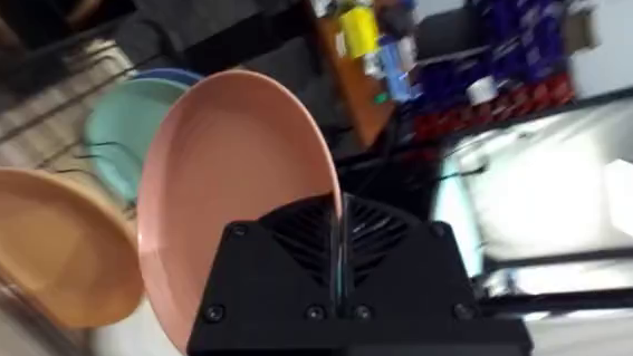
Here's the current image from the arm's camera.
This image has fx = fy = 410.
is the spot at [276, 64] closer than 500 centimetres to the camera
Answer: Yep
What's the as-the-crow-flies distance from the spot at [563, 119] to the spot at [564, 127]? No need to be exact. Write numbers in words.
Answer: Four centimetres
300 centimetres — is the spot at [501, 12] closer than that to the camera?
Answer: Nope
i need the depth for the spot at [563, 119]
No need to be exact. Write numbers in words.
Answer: Two hundred nine centimetres
